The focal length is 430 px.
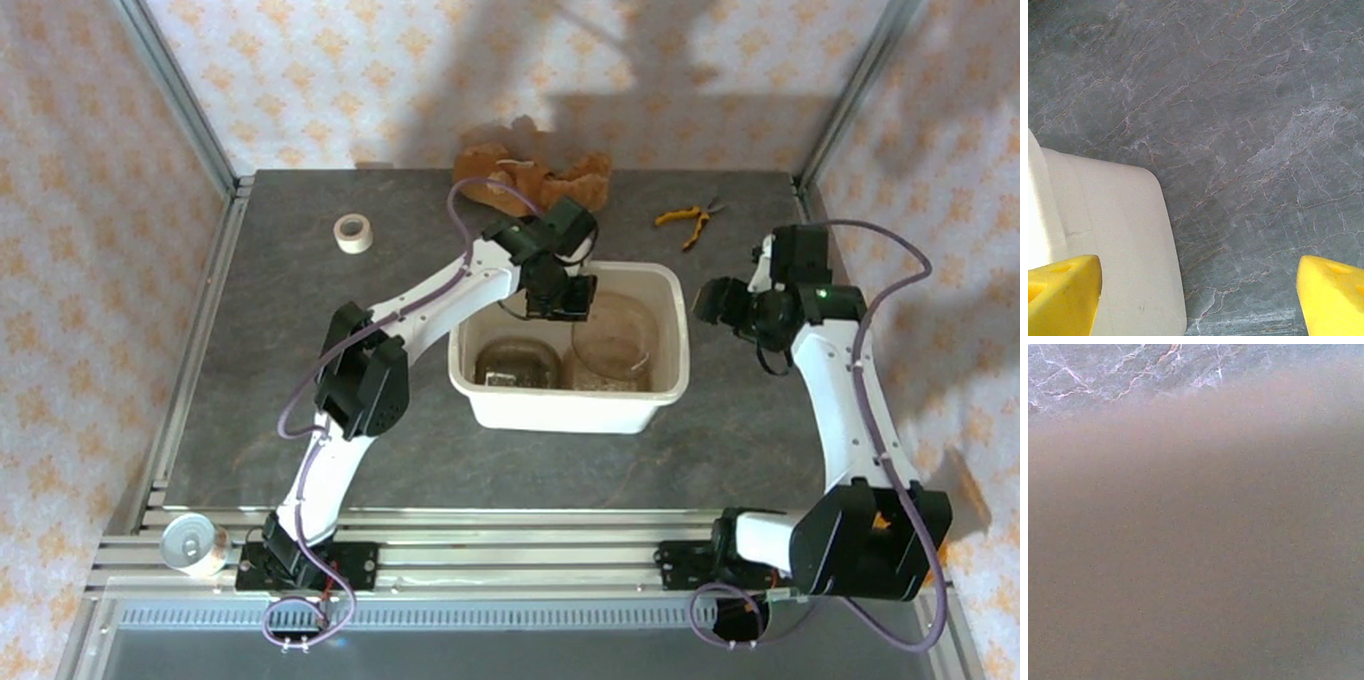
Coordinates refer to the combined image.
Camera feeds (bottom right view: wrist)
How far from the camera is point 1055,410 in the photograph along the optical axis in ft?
0.577

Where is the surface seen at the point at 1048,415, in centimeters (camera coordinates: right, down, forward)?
(-6.2, -4.1, 17.5)

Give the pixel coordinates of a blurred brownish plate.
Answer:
[1126,635]

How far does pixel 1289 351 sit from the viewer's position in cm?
23.7

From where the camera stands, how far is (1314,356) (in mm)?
246

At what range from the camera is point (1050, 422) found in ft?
0.575

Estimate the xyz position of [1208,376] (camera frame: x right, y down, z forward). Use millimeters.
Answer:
(5, -65, 213)

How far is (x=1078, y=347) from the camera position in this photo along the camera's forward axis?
0.178 meters

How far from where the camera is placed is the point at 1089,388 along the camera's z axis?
0.183 meters

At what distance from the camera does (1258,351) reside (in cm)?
22.7

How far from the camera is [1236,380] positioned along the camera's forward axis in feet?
0.729
